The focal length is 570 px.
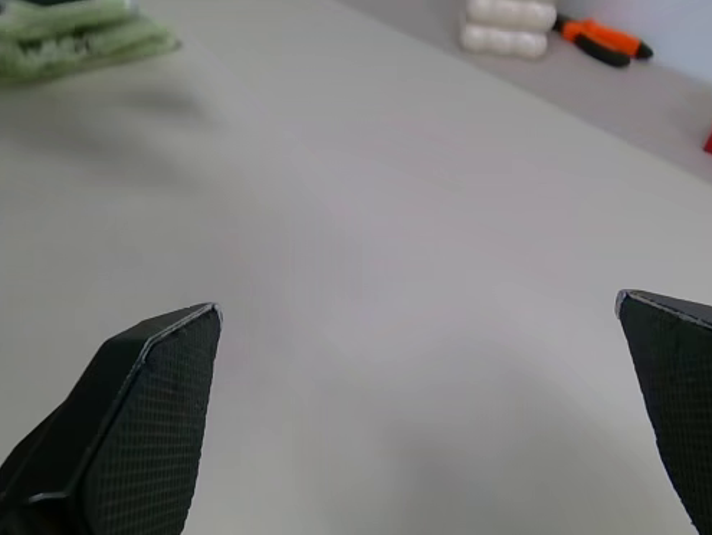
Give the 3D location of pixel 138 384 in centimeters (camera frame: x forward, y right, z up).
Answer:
(6.9, -2.6, -1.4)

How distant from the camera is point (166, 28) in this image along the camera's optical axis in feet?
1.69

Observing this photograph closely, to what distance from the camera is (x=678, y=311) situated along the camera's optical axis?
0.08 metres

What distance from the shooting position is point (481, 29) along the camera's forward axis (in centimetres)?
55.0

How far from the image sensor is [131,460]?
6.5 cm

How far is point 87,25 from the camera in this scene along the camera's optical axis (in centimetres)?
43.1

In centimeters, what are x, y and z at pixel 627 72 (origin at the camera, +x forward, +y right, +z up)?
(55.9, 27.0, 19.3)

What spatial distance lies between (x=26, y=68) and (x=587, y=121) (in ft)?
1.40

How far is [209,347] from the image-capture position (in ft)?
0.32

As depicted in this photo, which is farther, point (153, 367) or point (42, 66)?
point (42, 66)

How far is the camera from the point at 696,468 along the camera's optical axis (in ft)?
0.25

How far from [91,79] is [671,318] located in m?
0.45

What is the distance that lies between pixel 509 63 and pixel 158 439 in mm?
548

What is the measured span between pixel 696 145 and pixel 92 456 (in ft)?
1.65

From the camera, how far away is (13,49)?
400 millimetres

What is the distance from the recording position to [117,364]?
7.1 cm

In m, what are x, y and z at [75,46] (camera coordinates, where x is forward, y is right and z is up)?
(0.431, -0.209, 0.165)

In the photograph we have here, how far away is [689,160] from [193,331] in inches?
17.57
